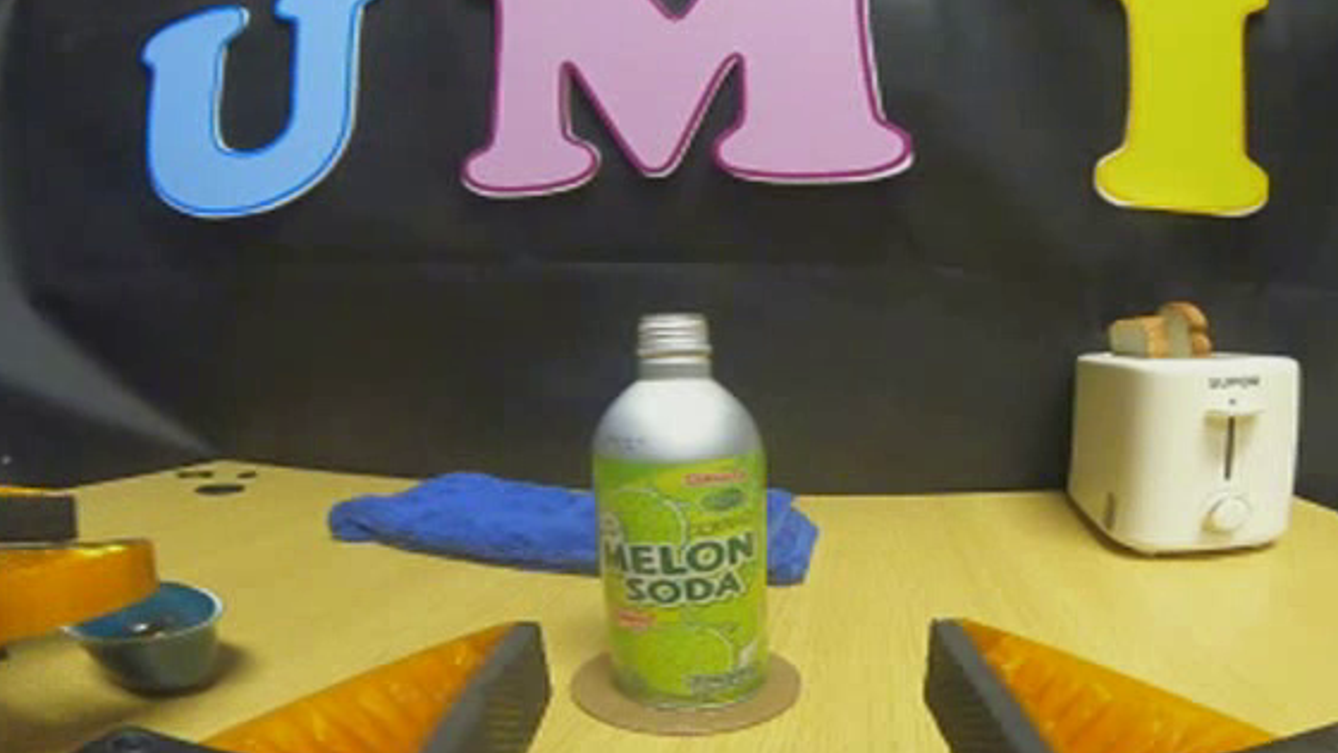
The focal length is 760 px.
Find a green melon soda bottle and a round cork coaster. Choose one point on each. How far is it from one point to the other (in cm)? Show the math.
Green melon soda bottle: pixel (674, 431), depth ≈ 28.2 cm
Round cork coaster: pixel (770, 701), depth ≈ 30.8 cm
Gap in the image plane ≈ 14.7 cm
Depth gap = 30.8 - 28.2 = 2.6 cm
Straight-line distance = √(gap in the image plane² + depth gap²) = √(14.7² + 2.6²) = 14.9 cm
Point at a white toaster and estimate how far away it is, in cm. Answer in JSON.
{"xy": [1183, 419], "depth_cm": 46.1}
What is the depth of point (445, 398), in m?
0.69
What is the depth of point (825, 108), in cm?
60.2
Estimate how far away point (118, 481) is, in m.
0.61
